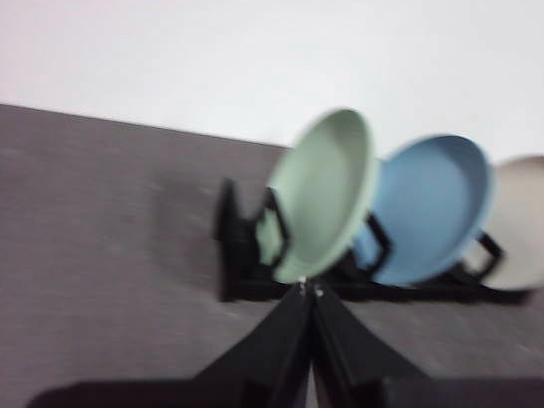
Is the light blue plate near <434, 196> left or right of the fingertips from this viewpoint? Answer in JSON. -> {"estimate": "right"}
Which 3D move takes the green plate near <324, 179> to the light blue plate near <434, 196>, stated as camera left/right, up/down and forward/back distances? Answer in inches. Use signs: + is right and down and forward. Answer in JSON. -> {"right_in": 5.1, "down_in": 0.7, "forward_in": 1.0}
